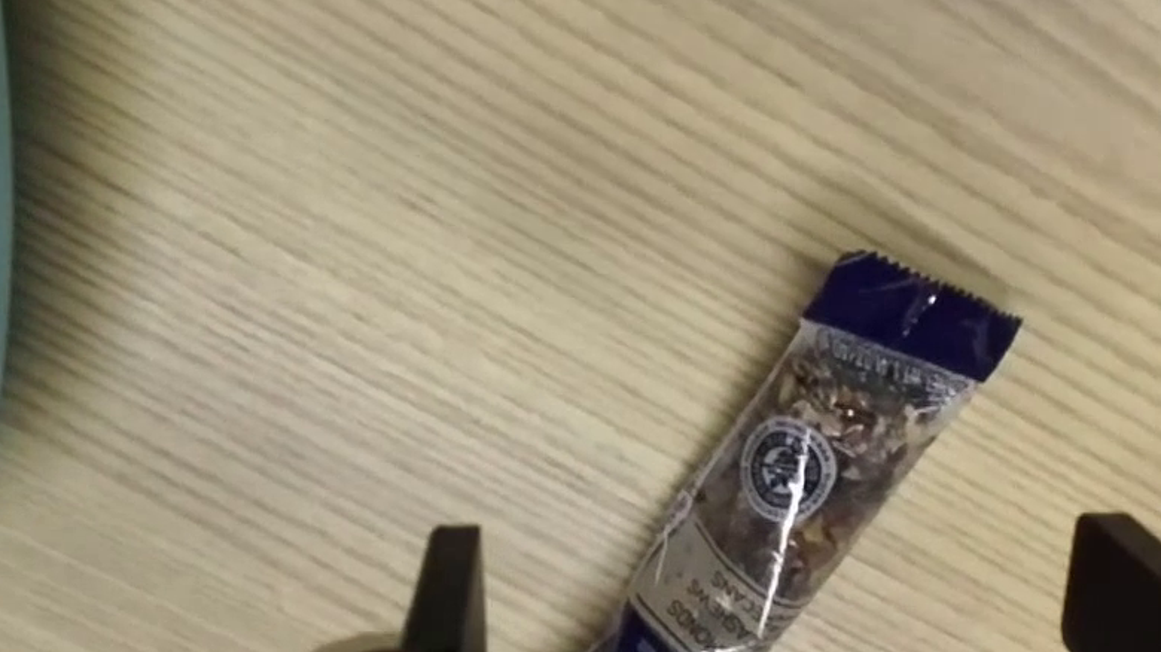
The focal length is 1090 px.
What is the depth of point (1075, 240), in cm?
21.1
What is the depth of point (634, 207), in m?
0.212
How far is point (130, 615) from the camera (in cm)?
25.4
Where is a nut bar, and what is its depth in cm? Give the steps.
Pixel: (902, 343)
Edge pixels: (701, 469), (838, 561)
Size in pixels = √((838 − 701)² + (561 − 469)²) = 165 px
True size ≈ 3.3 cm
Distance from the camera = focal length × true size / size in pixels = 1090 × 3.3 / 165 = 21.8 cm
